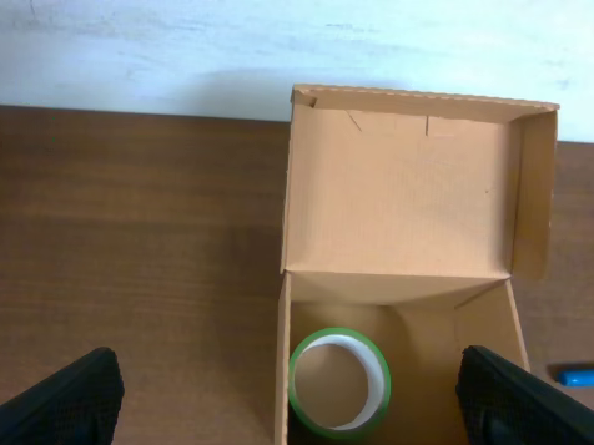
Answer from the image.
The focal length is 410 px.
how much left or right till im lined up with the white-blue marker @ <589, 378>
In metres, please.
Roughly 0.292 m right for the white-blue marker @ <589, 378>.
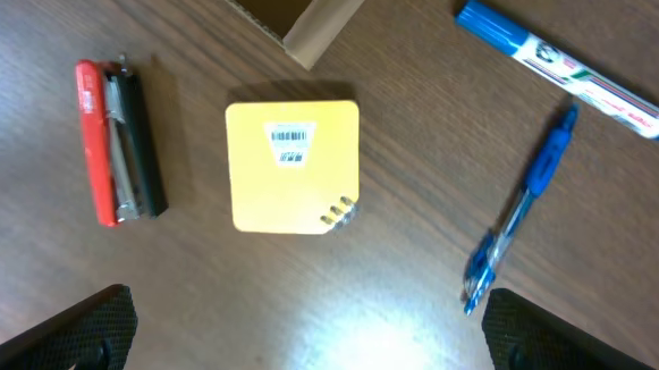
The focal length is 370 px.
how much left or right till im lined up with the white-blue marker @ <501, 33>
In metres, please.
Roughly 0.104 m right for the white-blue marker @ <501, 33>.
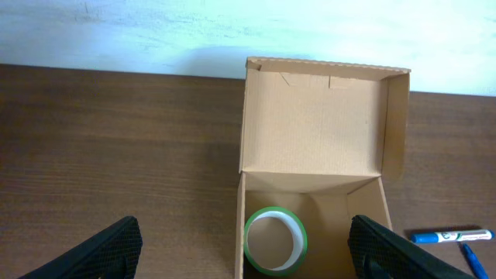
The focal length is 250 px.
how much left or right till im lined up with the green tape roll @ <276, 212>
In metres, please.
Roughly 0.040 m right for the green tape roll @ <276, 212>.
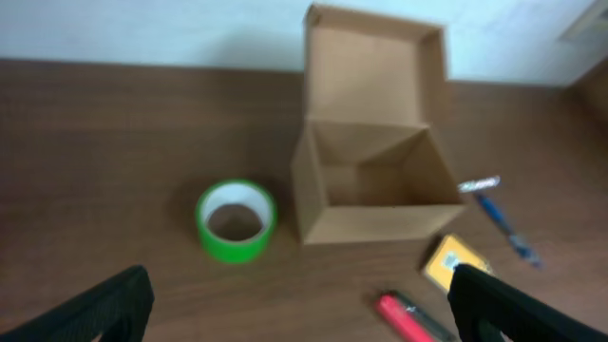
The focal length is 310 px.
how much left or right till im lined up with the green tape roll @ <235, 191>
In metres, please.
Roughly 0.089 m left for the green tape roll @ <235, 191>.
